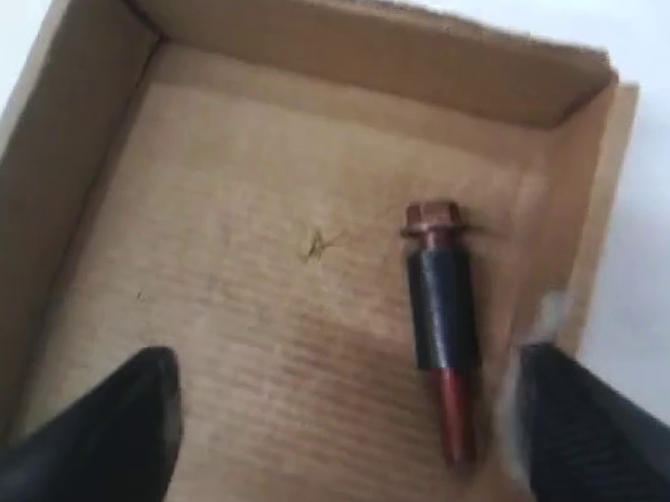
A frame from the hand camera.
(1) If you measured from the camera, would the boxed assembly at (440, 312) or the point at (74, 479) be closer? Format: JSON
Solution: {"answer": "point at (74, 479)"}
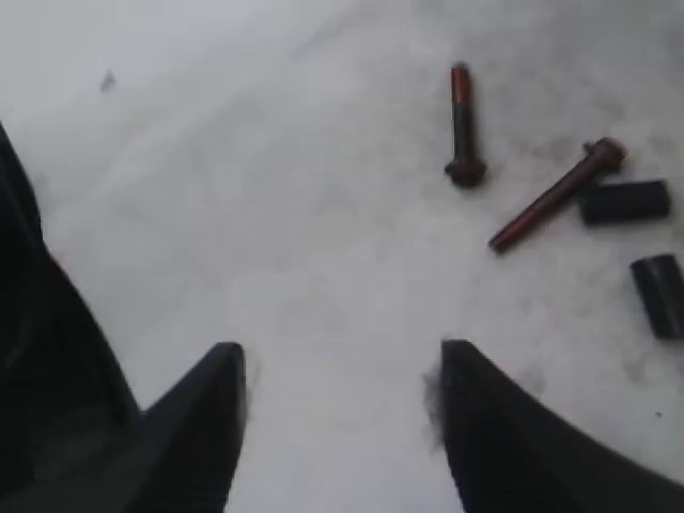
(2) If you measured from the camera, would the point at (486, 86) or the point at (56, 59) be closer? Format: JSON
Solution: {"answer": "point at (486, 86)"}
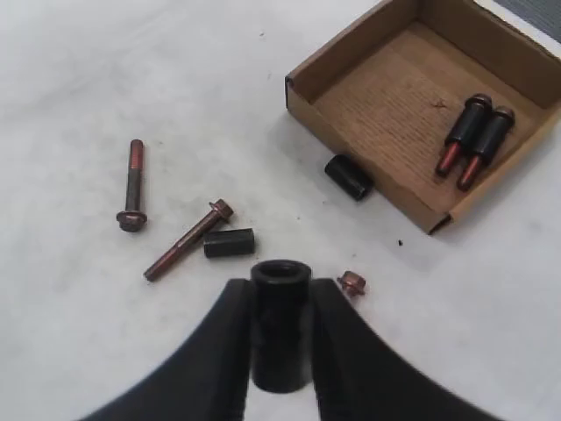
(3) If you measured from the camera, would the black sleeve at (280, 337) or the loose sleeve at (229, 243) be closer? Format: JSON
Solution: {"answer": "black sleeve"}
